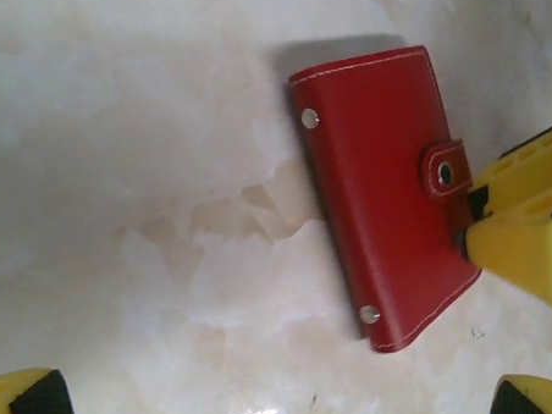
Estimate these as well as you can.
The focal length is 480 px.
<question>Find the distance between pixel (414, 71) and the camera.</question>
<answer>19.6 cm</answer>
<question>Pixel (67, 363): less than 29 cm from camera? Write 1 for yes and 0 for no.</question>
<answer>1</answer>
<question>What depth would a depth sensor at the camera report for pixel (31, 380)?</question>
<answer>8.4 cm</answer>
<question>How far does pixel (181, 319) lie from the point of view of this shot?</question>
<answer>14.1 cm</answer>
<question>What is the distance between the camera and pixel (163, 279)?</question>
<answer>13.8 cm</answer>
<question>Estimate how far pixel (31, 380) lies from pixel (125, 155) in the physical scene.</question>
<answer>6.8 cm</answer>
